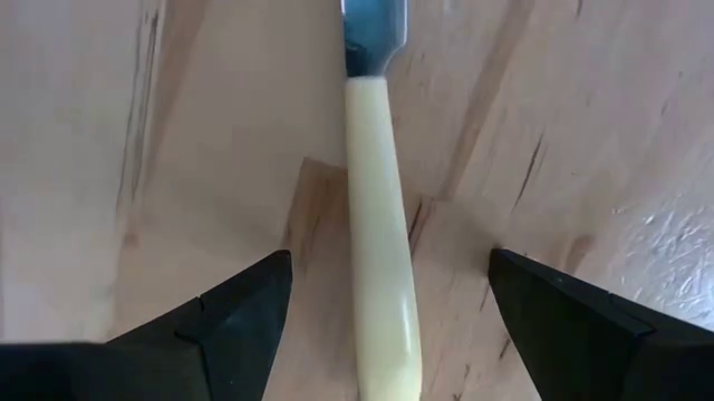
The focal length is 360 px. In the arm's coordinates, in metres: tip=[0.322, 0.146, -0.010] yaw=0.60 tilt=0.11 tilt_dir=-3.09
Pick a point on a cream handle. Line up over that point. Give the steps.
Cream handle: at (379, 277)
Where the gripper would land: (397, 262)
Error right in the picture ≈ -0.005 m
Error up in the picture ≈ 0.001 m
Picture right, in the arm's axes = (cos(yaw), sin(yaw)) = (cos(0.60), sin(0.60)) = (0.825, 0.565)
Picture up, in the arm's axes = (-sin(yaw), cos(yaw)) = (-0.565, 0.825)
Move = error right × picture right + error up × picture up = -0.005 × (0.825, 0.565) + 0.001 × (-0.565, 0.825) = (-0.005, -0.002) m
New position = tip + move = (0.322, 0.146) + (-0.005, -0.002) = (0.317, 0.144) m
Length of the move = √((-0.005)² + (-0.002)²) = 0.005 m
Lined up before the move (within 0.02 m)? 0.005 < 0.02, so yes
